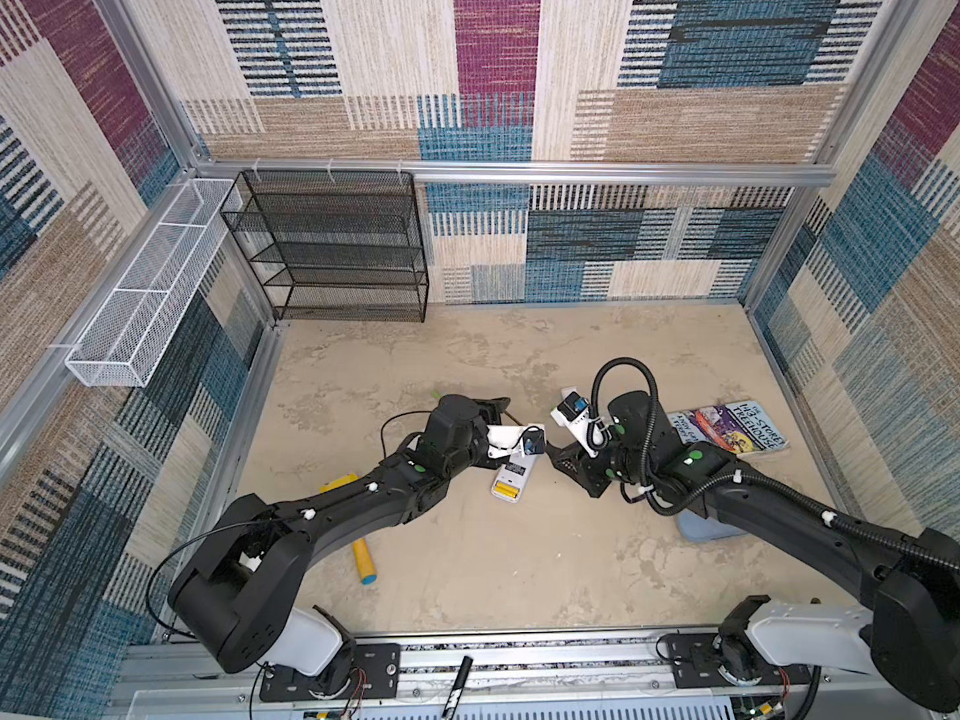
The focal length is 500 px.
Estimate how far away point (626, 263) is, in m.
1.191
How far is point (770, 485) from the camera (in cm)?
54.3
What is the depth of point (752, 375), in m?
1.125
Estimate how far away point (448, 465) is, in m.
0.673
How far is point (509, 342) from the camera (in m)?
1.168
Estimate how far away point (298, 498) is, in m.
0.515
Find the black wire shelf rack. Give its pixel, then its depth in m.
(321, 246), 1.130 m
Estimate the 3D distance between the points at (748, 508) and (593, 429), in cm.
23.4
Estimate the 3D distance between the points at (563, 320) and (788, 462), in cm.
55.6
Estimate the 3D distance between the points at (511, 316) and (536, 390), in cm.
22.5
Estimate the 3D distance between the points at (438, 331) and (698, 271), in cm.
64.6
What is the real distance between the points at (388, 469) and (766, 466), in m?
0.736
